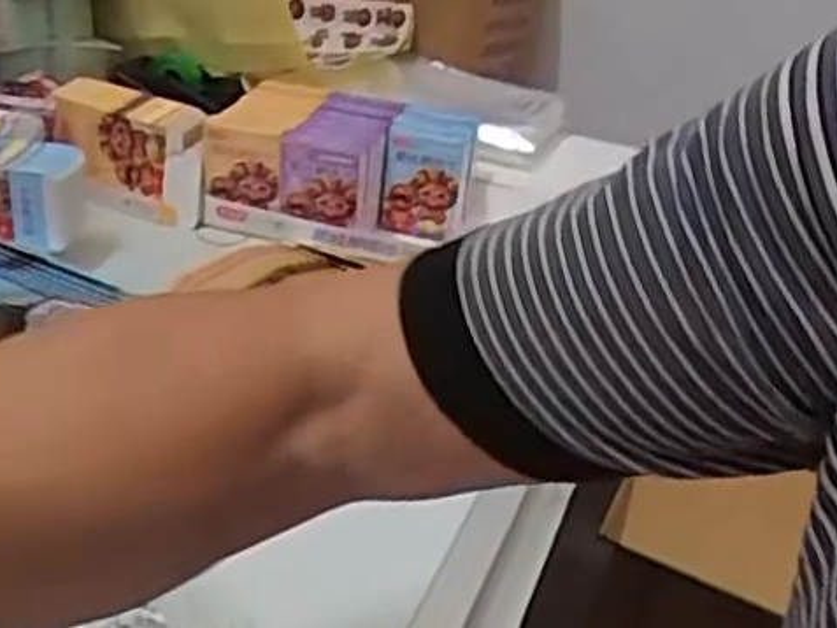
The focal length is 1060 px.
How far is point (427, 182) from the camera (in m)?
0.905
